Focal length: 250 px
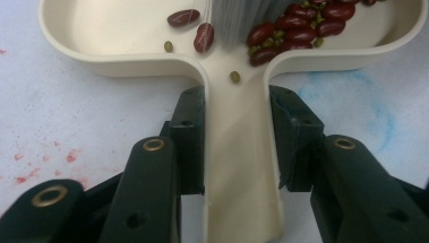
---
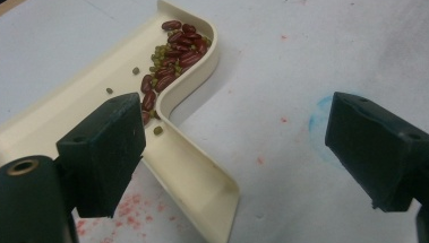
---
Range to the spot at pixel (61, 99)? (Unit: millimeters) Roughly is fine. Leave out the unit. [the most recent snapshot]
200
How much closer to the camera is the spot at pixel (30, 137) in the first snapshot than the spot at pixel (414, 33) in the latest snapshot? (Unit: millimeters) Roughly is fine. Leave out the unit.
33
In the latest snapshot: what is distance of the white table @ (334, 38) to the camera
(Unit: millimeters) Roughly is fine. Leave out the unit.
169
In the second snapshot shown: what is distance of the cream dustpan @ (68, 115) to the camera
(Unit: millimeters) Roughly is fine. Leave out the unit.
188
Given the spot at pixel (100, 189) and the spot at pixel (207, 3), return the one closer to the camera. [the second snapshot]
spot at pixel (100, 189)
